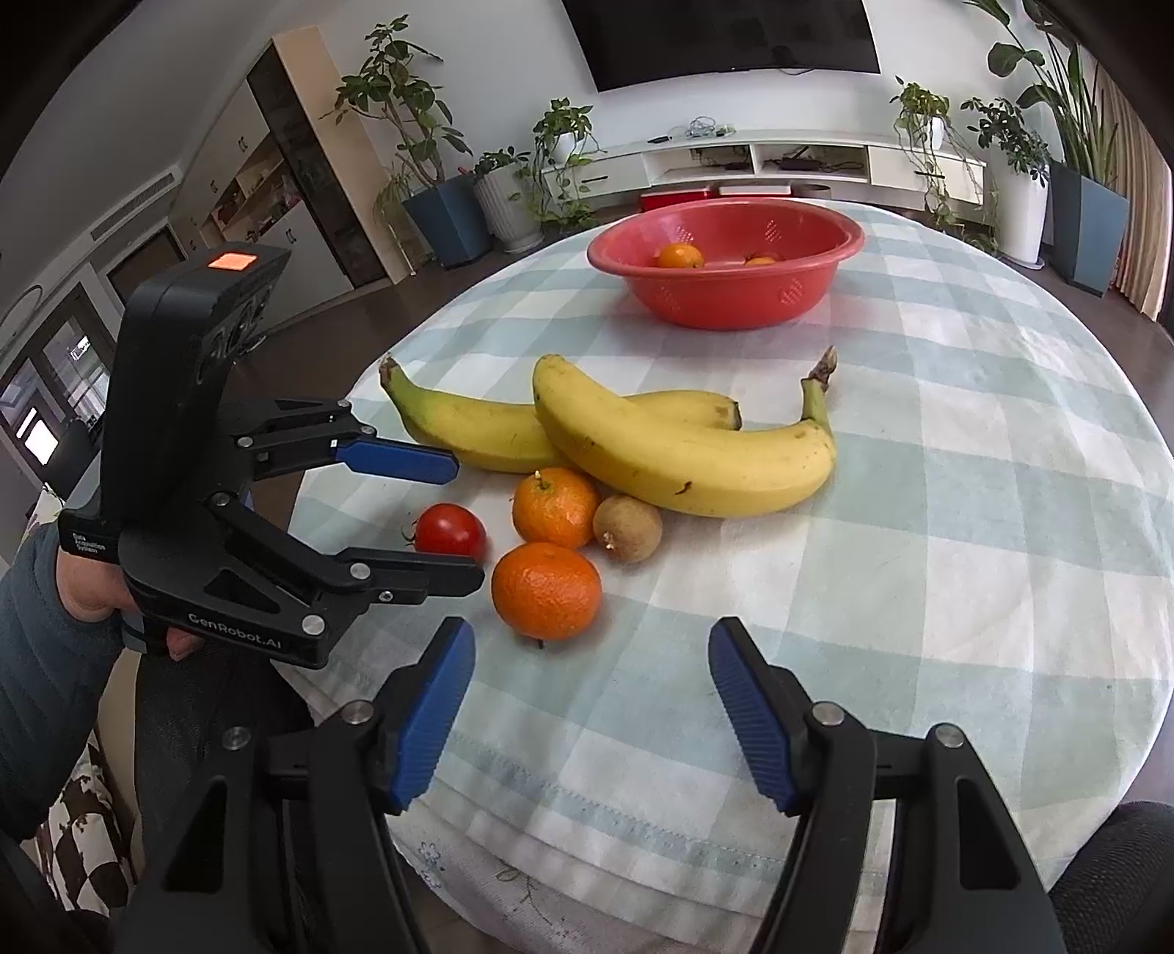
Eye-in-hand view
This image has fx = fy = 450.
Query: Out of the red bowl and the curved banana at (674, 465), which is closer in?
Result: The curved banana is nearer.
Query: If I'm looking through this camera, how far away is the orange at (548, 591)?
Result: Estimated at 147 mm.
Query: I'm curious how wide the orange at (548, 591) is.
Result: 38 mm, roughly.
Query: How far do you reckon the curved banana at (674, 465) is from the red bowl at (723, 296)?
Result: 136 mm or so.
